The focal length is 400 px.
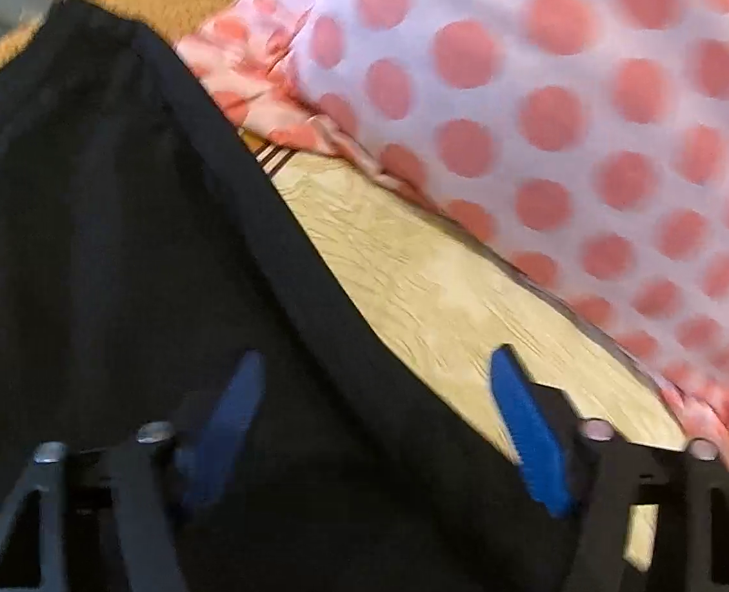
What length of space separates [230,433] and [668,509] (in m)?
0.098

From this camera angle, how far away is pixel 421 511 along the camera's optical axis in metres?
0.129

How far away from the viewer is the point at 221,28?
202 mm

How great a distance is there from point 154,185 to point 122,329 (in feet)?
0.198

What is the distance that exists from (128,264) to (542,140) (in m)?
0.171

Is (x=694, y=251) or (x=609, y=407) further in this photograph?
(x=609, y=407)

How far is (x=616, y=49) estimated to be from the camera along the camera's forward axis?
11.1 cm

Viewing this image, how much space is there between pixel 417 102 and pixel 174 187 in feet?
0.362

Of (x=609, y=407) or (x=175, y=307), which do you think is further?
(x=609, y=407)

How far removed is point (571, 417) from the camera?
80 mm

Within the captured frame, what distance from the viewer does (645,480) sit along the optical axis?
5.9 centimetres

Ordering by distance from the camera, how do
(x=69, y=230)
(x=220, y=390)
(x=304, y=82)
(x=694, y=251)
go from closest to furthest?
1. (x=220, y=390)
2. (x=69, y=230)
3. (x=694, y=251)
4. (x=304, y=82)

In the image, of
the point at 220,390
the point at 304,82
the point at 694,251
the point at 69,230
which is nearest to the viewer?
the point at 220,390

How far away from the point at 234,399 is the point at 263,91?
0.175 meters

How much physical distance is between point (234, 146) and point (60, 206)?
0.078 m

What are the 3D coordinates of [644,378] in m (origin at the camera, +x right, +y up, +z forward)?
(0.189, -0.061, 0.217)

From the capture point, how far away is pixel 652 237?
153mm

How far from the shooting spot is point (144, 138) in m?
0.144

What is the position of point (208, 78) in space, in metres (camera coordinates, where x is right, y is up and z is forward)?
(-0.089, 0.119, 0.185)

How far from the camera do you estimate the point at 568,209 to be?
163 millimetres

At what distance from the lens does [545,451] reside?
7.6cm

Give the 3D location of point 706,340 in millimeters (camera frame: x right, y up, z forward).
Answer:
(208, -34, 175)

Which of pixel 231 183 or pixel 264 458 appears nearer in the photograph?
pixel 264 458
